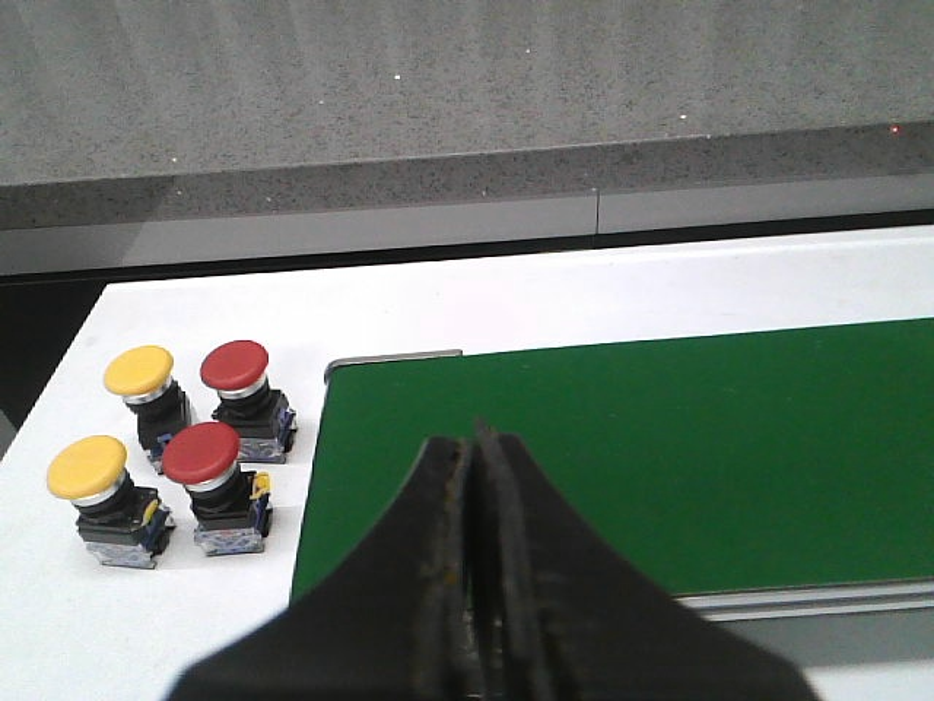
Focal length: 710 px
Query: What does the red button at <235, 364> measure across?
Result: Close to 37 millimeters.
